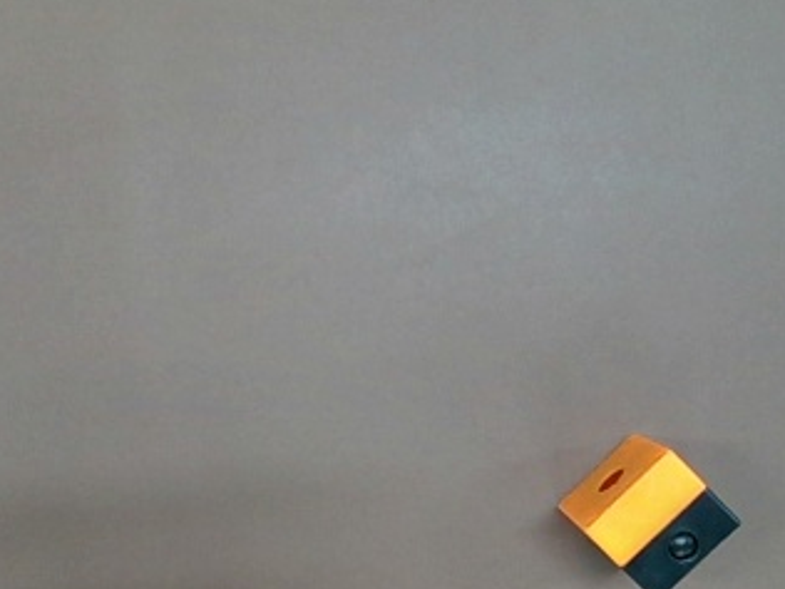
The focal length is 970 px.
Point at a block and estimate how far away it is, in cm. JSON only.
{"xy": [644, 505], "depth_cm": 57.7}
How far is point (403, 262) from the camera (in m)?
0.638
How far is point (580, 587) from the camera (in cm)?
66.2
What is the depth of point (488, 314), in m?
0.640
